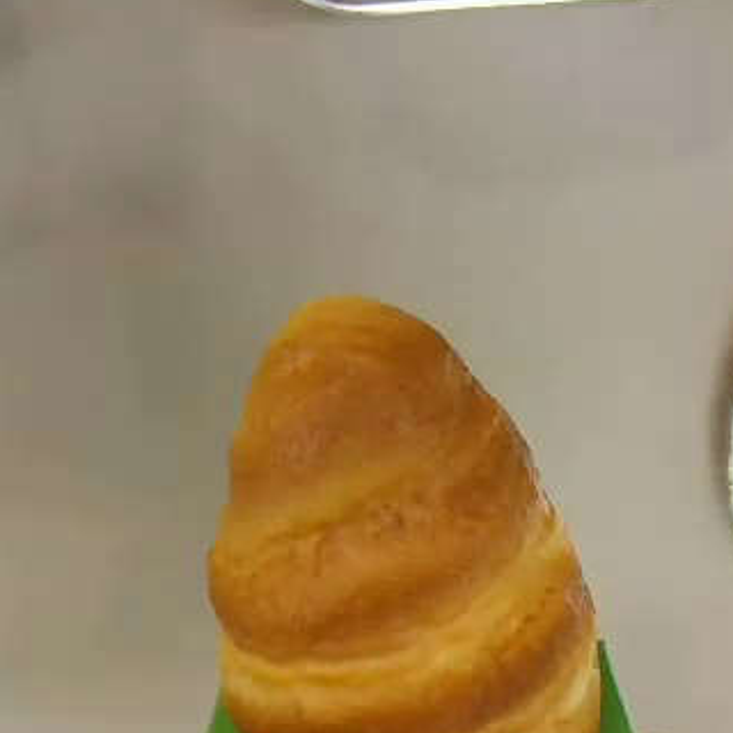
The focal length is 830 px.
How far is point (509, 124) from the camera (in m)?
0.258
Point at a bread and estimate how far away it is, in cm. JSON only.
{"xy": [399, 594], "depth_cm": 10.2}
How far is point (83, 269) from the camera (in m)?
0.267
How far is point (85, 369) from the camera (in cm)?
28.5
